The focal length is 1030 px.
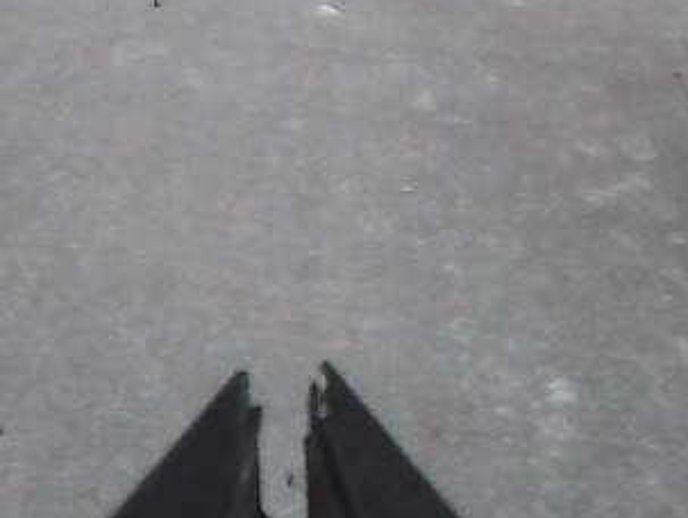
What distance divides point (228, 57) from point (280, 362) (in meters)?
0.175

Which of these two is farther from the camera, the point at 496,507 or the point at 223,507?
the point at 496,507

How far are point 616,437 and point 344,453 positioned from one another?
20.2 cm

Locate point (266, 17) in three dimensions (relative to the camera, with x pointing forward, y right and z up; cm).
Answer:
(45.6, -3.5, 10.9)

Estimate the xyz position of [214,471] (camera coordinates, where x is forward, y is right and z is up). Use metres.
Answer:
(0.101, -0.012, -0.020)

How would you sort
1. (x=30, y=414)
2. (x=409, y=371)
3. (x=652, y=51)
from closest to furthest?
(x=30, y=414) < (x=409, y=371) < (x=652, y=51)

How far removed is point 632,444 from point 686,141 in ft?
0.585

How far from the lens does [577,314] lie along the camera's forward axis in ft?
1.081

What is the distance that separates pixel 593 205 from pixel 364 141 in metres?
0.086

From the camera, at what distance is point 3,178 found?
0.333 metres

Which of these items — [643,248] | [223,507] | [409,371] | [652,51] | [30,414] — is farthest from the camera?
[652,51]

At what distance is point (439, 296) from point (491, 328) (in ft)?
0.062

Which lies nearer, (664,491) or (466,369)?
(664,491)

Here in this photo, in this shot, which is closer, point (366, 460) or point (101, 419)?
point (366, 460)

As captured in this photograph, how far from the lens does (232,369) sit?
0.285 metres

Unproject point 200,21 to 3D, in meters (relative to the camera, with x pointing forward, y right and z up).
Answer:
(0.442, -0.063, 0.104)

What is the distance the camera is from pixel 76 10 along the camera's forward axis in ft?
1.419

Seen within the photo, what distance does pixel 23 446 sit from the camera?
0.253 meters

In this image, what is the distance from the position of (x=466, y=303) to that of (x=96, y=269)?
4.47 inches

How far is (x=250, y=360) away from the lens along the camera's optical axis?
288 mm

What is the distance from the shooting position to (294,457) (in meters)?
0.265

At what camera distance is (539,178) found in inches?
15.28

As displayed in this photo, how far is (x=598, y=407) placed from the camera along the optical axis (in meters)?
0.300
